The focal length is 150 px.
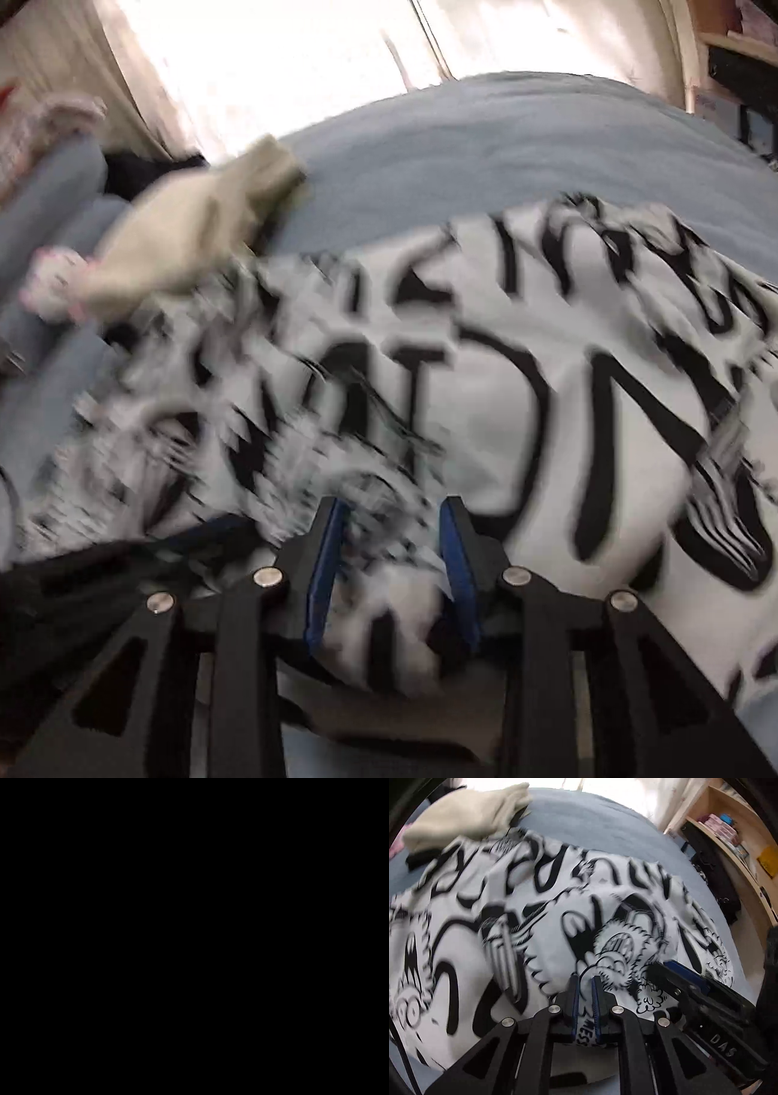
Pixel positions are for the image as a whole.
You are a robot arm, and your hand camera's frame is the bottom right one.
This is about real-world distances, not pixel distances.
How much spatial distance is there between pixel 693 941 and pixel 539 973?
196 millimetres

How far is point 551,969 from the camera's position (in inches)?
4.70

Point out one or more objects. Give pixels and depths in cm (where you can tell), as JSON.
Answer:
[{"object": "folded cream garment", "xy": [469, 810]}, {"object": "blue bed", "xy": [608, 822], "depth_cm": 36.9}, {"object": "wooden shelf", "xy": [750, 831]}]

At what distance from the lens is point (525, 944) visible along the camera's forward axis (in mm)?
122

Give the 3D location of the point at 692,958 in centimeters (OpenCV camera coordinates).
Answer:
(13.7, 1.9, 15.1)

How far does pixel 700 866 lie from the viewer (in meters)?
0.711

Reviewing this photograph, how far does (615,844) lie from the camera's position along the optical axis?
287mm

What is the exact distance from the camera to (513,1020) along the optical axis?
68 mm

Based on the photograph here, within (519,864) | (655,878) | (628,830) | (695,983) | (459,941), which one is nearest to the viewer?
(459,941)

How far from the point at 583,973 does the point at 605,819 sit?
521 millimetres

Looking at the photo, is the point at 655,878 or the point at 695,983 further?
the point at 655,878

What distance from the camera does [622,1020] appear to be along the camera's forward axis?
71mm

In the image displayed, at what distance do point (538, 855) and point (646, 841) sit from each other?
1.405 feet

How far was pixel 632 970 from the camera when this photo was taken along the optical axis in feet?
0.431

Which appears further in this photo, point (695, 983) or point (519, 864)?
point (519, 864)

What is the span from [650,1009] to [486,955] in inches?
5.90

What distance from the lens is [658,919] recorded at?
0.157 meters

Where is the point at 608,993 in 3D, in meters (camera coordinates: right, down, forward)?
(0.018, 0.034, 0.099)
